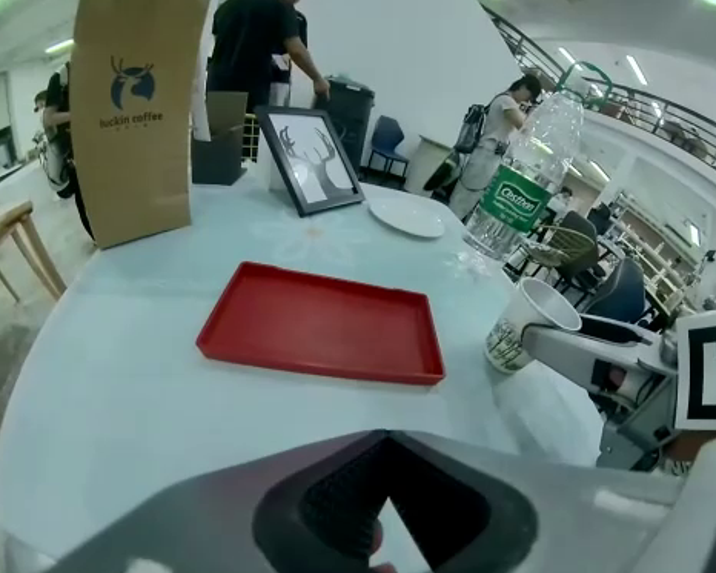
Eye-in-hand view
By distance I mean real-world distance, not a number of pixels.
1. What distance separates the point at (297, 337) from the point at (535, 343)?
0.198m
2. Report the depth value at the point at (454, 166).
1.650m
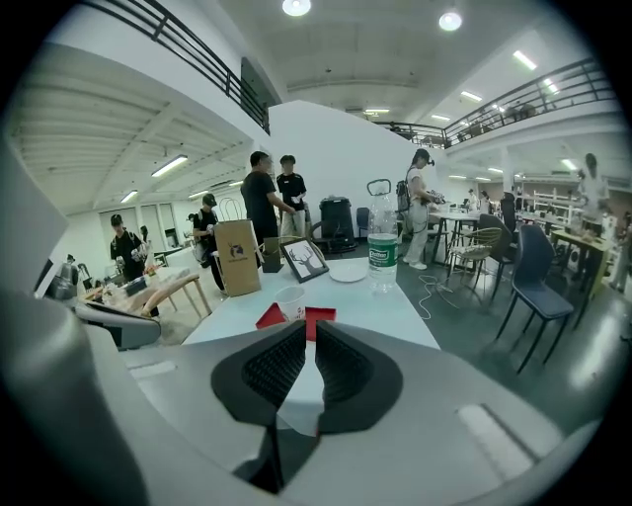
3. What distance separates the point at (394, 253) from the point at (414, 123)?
5.542m
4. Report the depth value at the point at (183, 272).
1.518m
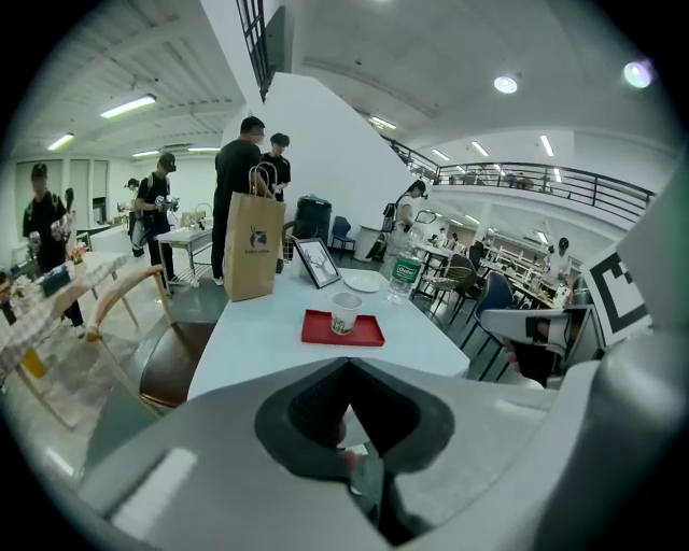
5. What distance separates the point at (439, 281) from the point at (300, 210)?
2.199m
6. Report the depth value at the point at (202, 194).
2.558m
